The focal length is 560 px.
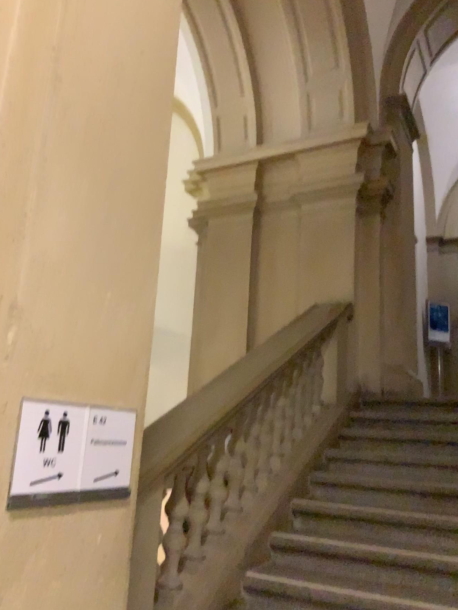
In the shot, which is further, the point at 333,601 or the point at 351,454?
the point at 351,454

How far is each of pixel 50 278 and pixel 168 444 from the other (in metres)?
1.37

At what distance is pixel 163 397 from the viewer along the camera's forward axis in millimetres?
2956

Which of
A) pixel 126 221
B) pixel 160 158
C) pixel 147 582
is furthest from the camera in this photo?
pixel 147 582

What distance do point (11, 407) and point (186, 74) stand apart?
4.64 ft

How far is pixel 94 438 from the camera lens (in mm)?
1477

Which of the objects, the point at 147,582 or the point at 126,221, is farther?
the point at 147,582

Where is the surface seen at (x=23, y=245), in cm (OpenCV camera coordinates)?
(-48, -14, 133)

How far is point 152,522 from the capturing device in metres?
2.31

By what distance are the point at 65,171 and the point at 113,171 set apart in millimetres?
201

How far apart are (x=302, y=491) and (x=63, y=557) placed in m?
2.43

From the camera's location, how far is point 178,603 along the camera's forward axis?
2548 millimetres

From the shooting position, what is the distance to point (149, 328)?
68.3 inches

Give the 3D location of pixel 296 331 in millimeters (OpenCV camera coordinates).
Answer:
(505, 198, 4191)

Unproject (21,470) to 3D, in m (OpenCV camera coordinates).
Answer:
(-0.47, 0.37, 1.26)

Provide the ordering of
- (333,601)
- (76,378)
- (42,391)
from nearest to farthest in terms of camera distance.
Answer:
(42,391), (76,378), (333,601)

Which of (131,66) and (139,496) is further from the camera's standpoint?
(139,496)

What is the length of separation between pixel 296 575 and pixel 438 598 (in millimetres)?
683

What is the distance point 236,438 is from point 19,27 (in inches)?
94.7

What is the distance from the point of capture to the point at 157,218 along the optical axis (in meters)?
1.80

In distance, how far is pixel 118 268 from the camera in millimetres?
1618

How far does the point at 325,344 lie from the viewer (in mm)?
4700

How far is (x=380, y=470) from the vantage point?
367 cm
